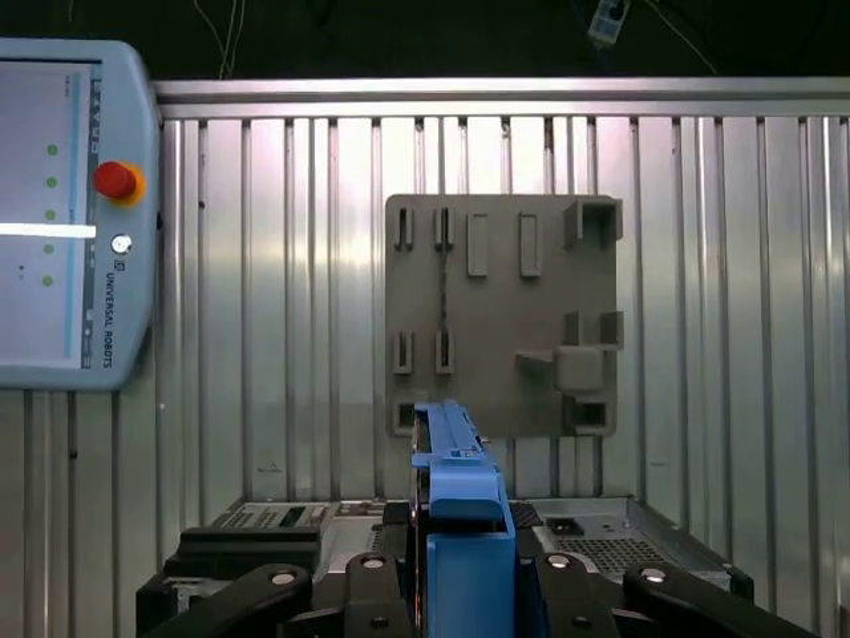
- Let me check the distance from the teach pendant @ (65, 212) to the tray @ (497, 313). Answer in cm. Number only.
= 38.3
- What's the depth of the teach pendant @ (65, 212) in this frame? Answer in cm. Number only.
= 44.6
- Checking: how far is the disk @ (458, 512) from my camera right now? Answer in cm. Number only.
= 12.9
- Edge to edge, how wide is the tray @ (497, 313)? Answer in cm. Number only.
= 20.1
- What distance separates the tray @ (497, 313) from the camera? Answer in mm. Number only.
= 473
